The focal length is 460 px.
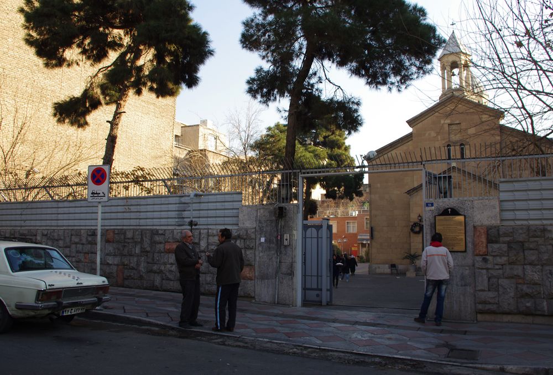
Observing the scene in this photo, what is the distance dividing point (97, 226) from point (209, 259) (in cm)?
733

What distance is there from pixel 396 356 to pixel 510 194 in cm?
461

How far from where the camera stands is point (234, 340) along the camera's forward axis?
7445 millimetres

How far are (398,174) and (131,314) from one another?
24.6 meters

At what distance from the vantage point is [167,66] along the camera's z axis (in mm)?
15320

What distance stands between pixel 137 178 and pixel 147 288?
10.6 ft

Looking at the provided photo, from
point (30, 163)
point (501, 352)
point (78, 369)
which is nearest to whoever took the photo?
point (78, 369)

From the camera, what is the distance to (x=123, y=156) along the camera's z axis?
31734 millimetres

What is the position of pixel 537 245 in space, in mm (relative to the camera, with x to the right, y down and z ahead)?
(5062, 1120, 8820)

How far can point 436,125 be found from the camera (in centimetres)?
2945

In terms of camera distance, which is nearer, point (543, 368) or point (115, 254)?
point (543, 368)

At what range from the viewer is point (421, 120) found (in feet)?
98.5

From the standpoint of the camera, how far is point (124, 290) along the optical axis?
1274 centimetres

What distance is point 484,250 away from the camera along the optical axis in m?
9.16

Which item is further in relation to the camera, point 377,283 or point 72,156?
point 72,156

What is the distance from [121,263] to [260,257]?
4.62m

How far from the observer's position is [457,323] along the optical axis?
30.0 feet

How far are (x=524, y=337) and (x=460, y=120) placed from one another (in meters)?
21.7

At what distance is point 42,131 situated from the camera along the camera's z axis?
2659cm

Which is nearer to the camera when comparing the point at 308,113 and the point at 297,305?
the point at 297,305

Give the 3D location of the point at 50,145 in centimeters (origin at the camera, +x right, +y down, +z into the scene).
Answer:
(-1343, -248, 2706)

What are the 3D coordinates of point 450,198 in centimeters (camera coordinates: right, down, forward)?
(365, 24, 955)

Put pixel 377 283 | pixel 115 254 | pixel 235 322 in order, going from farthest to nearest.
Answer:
1. pixel 377 283
2. pixel 115 254
3. pixel 235 322
